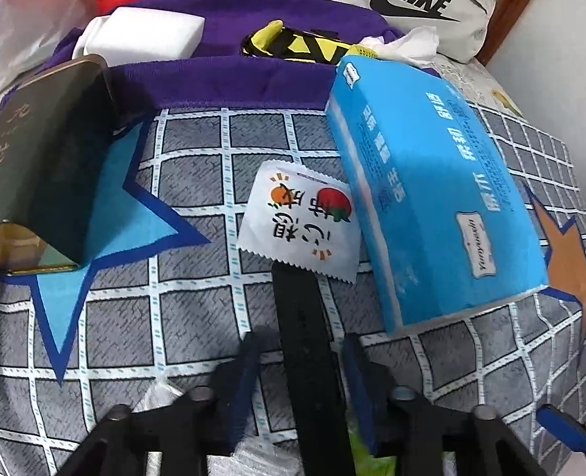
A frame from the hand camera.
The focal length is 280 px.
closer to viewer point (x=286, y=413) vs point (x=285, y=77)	point (x=286, y=413)
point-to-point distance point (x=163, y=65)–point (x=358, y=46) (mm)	150
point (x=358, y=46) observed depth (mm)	190
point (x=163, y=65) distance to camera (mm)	142
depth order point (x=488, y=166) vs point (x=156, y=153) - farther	point (x=156, y=153)
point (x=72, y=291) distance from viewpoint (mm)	114
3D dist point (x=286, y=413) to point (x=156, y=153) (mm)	161
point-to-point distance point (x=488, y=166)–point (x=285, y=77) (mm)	133
